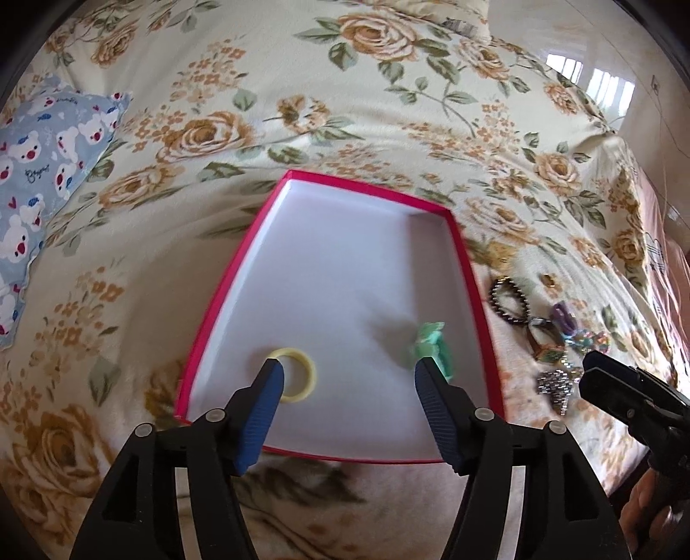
Determine whether the point at (163, 125) or the point at (233, 376) is closer to the camera. the point at (233, 376)
what is distance of the point at (193, 378) to the camera
(Unit: centimetres) 13.8 cm
Is the point at (288, 453) nearer to the camera than the point at (300, 132), or the other way round? the point at (288, 453)
Measured from the camera, is the point at (230, 108) farther than the point at (527, 273)? yes
